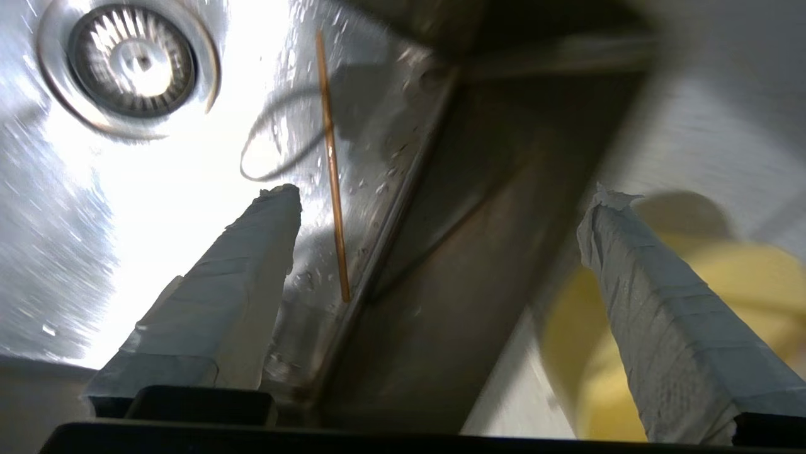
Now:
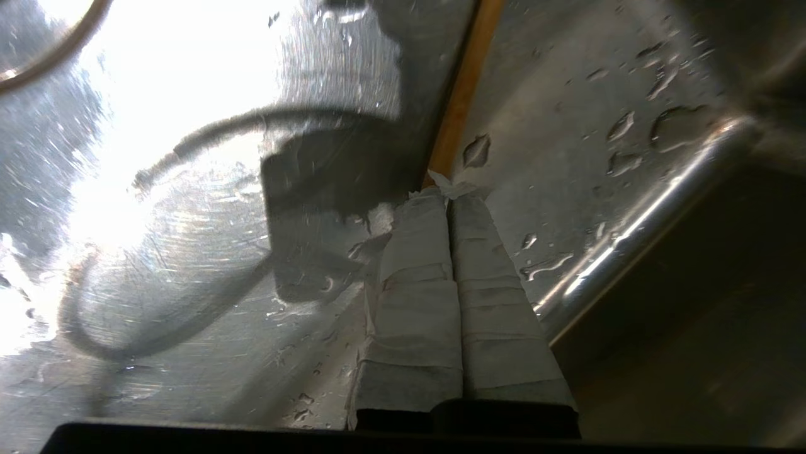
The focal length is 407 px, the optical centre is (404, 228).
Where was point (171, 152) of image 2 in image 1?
[244, 142]
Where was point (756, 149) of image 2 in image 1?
[462, 81]
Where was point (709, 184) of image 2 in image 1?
[451, 100]
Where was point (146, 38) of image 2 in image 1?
[231, 107]
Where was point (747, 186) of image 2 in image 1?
[460, 96]
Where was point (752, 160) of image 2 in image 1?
[461, 86]
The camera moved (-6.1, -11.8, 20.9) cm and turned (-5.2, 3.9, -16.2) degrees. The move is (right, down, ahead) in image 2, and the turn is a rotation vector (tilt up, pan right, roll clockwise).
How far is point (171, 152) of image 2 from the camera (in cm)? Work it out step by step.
In image 1: (244, 142)
Lens distortion: small
Without the rotation = (244, 142) rotated by (5.2, -3.9, 16.2) degrees = (244, 52)
Parallax in y = 52 - 152 = -100 px
Pixels from centre = 52 - 228 = -176 px
Depth = (focal length × move down - pixels from centre × move ahead) / parallax = (407 × (-11.8) - (-176) × 20.9) / (-100) = (-4802.6 - (-3678.4)) / (-100) = -1124.2 / (-100) = 11.2 cm
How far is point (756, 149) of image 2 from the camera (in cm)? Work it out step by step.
In image 1: (462, 81)
Lens distortion: small
Without the rotation = (462, 81) rotated by (5.2, -3.9, 16.2) degrees = (481, 59)
Parallax in x = 481 - 756 = -275 px
Pixels from centre = 481 - 404 = 77 px
Depth = (focal length × move right - pixels from centre × move ahead) / parallax = (407 × (-6.1) - 77 × 20.9) / (-275) = (-2482.7 - 1609.3) / (-275) = -4092 / (-275) = 14.9 cm
